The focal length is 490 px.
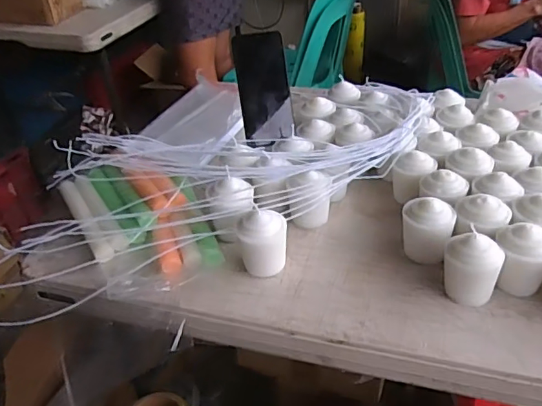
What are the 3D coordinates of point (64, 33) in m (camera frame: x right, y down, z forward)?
(-0.603, -0.496, 1.442)

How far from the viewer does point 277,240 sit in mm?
560

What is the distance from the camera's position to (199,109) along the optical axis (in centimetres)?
83.7

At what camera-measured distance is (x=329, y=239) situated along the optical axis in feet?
2.052

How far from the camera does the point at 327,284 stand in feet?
1.829

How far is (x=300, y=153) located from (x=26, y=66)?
133.0 centimetres

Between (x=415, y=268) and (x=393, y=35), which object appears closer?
(x=415, y=268)

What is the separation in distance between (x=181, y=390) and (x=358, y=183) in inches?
19.10

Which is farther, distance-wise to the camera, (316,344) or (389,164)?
(389,164)

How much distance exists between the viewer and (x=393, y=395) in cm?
110.1

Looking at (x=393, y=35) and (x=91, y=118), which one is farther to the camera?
(x=393, y=35)

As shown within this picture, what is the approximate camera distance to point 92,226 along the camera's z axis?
2.130 feet

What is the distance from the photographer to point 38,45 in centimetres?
146.0

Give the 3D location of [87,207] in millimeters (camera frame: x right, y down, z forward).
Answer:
(-255, 6, 691)

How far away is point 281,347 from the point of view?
20.35 inches

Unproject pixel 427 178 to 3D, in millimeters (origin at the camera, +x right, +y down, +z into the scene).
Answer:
(195, -31, 613)

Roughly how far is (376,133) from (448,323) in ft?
0.992

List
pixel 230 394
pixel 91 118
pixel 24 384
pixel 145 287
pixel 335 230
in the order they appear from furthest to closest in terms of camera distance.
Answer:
1. pixel 91 118
2. pixel 230 394
3. pixel 24 384
4. pixel 335 230
5. pixel 145 287

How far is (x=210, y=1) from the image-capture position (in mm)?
1560

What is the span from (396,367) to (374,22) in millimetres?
2077

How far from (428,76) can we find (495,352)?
58.69 inches

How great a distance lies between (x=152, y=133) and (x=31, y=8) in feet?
2.993

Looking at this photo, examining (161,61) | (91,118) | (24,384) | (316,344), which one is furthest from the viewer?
(161,61)
